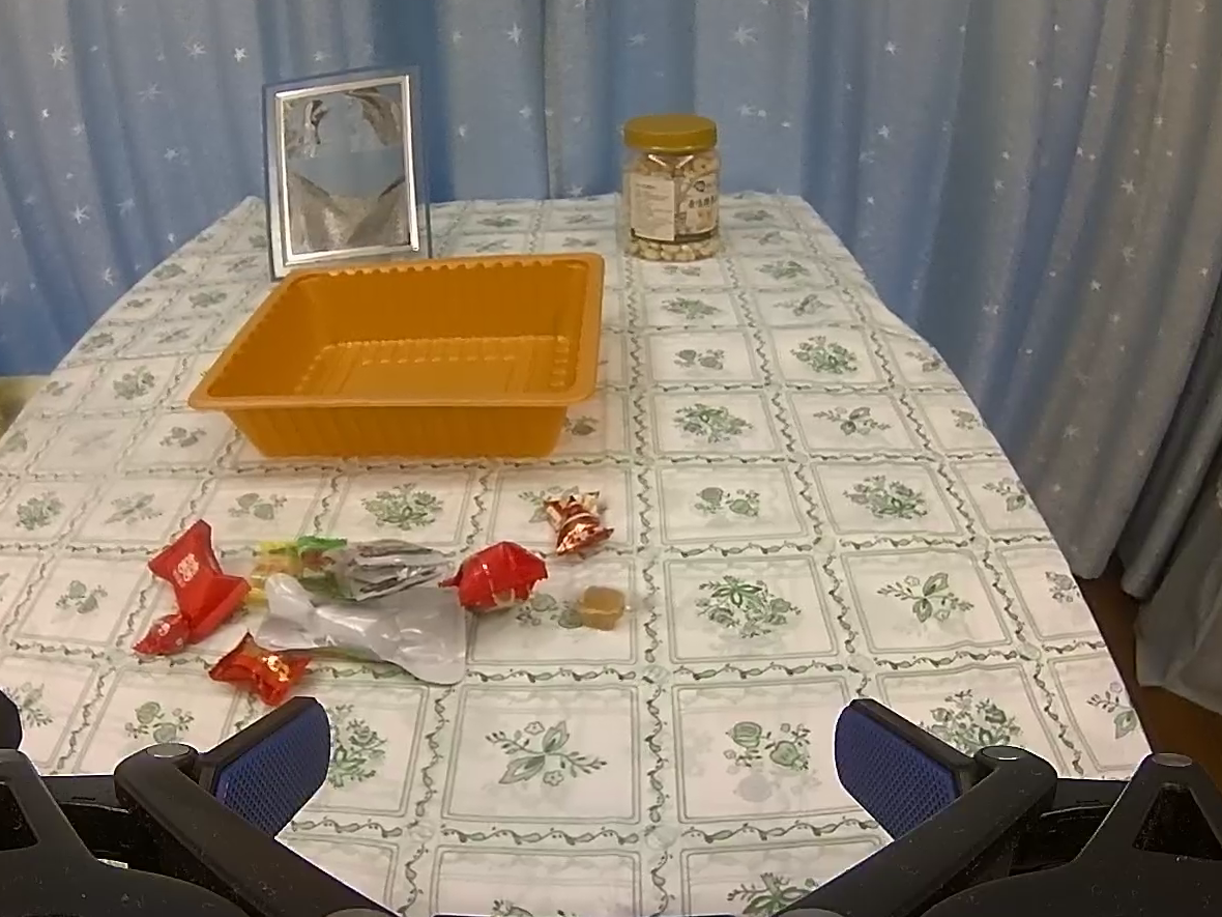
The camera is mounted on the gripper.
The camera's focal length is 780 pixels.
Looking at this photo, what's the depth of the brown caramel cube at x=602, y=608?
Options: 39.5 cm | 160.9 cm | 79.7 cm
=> 39.5 cm
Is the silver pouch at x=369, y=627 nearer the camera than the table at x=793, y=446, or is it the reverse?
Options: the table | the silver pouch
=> the silver pouch
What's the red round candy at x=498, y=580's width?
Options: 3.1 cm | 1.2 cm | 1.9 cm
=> 3.1 cm
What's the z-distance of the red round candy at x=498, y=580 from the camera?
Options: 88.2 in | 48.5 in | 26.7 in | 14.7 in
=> 14.7 in
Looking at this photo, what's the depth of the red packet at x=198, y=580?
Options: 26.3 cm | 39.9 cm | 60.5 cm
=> 39.9 cm
